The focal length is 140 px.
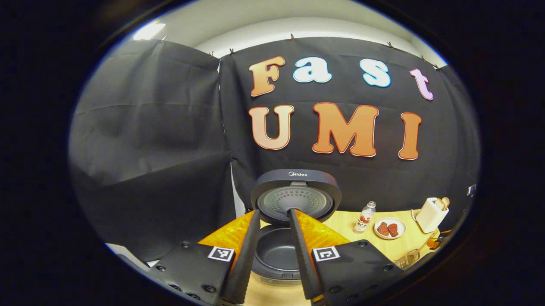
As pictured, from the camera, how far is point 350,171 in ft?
2.148

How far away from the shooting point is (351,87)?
567mm

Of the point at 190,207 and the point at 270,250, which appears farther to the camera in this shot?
the point at 190,207

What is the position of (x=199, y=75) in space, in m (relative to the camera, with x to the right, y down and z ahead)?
(-0.547, -0.668, 0.780)

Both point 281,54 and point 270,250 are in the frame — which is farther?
point 281,54

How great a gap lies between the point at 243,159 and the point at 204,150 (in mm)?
311

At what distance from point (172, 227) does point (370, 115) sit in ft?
4.446

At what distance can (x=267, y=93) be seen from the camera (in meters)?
0.805

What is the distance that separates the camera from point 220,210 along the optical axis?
3.211 ft

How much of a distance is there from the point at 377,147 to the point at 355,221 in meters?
0.457

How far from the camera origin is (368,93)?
1.731ft

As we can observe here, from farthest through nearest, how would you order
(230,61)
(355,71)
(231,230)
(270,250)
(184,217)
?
(230,61), (184,217), (355,71), (270,250), (231,230)

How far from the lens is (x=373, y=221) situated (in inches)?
19.75

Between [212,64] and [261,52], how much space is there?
446mm

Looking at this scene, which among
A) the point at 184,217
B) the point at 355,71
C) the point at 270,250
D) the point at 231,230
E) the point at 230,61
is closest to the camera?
the point at 231,230

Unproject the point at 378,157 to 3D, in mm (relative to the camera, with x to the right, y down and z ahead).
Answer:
(556, 26, 571)

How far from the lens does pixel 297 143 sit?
2.507ft

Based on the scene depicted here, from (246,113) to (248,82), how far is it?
26.5cm

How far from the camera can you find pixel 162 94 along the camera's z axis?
546 mm

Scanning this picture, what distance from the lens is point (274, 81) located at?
765 mm

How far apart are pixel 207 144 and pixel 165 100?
0.457 m

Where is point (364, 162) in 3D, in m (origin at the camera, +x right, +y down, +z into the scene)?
(0.487, 0.055, 0.609)

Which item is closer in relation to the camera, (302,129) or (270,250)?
(270,250)
